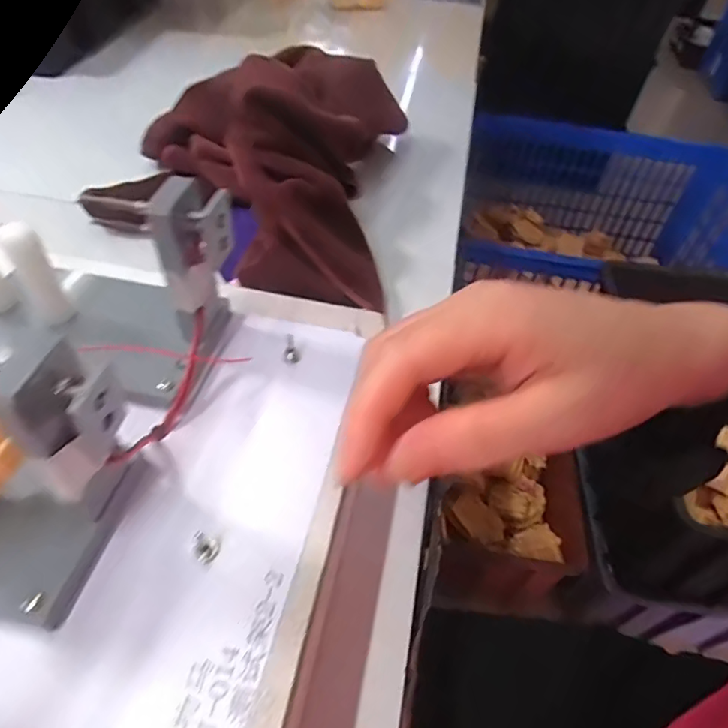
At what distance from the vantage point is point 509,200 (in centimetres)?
160.4

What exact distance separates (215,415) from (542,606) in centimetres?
79.2

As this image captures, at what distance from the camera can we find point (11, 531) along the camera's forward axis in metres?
0.179

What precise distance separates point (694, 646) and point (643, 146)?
119.6cm

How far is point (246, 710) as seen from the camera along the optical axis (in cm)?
16.9

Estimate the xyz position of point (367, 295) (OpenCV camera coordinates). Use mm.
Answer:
(2, -49, 381)

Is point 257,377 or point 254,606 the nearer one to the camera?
point 254,606

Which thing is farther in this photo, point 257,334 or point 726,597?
point 726,597

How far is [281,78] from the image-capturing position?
38.7cm

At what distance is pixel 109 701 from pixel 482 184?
1604 mm

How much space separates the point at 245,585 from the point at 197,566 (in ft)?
0.064

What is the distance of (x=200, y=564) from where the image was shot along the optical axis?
7.81 inches

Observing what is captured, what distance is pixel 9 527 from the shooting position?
0.179 m

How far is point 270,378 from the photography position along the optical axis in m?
0.260

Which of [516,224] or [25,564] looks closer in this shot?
[25,564]

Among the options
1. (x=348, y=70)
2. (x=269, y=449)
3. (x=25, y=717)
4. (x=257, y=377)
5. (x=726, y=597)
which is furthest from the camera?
(x=726, y=597)

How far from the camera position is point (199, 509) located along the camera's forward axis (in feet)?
0.696

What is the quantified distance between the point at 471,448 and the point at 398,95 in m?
1.014

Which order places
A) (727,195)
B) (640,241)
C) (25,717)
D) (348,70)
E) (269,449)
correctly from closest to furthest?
(25,717)
(269,449)
(348,70)
(727,195)
(640,241)

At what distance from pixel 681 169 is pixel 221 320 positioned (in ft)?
5.306

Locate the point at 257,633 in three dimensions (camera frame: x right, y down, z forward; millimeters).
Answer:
(-37, 93, 184)

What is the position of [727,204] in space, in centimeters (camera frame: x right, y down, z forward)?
(94.7, -41.5, 138.1)

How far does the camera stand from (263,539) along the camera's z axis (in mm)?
205
